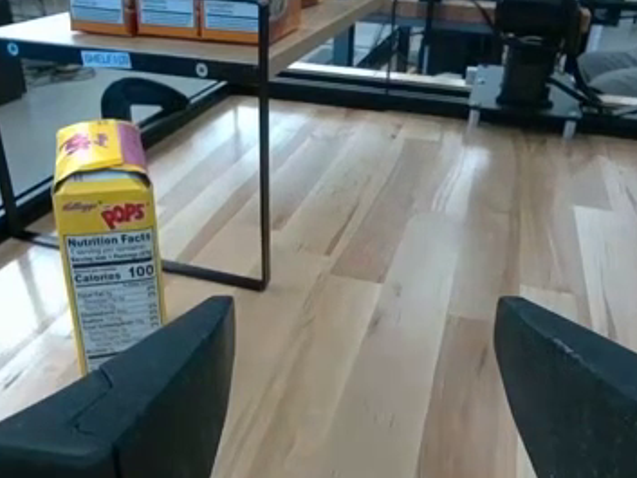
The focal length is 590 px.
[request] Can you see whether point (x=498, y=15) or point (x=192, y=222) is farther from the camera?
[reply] point (x=498, y=15)
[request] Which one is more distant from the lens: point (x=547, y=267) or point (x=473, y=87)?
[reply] point (x=473, y=87)
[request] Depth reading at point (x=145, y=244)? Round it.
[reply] approx. 10 inches
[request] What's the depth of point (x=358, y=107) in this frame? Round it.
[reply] approx. 29 inches
